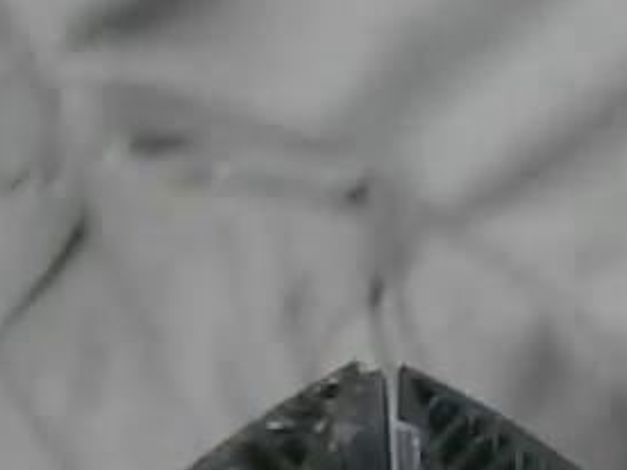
Tell me the distance from the viewpoint to the point at [269, 12]. (Unit: millimeters) -> About 143mm.
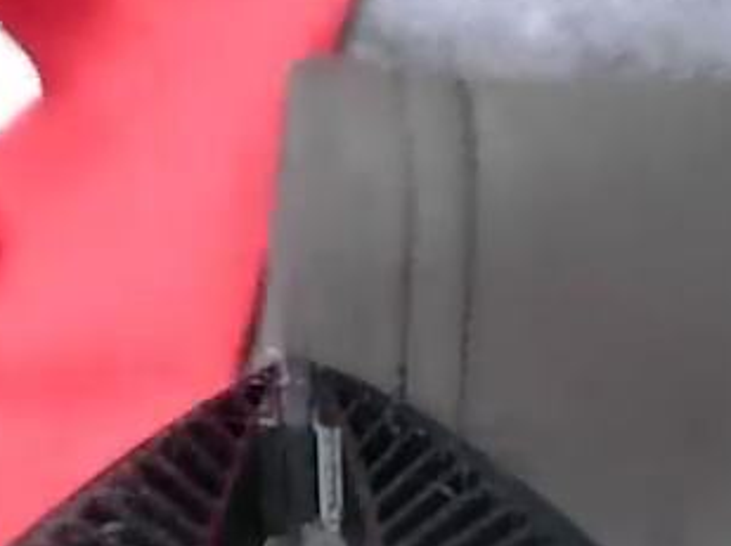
Tell me the distance from the viewpoint to the point at [308, 17]. (Unit: millimeters) -> About 117mm.
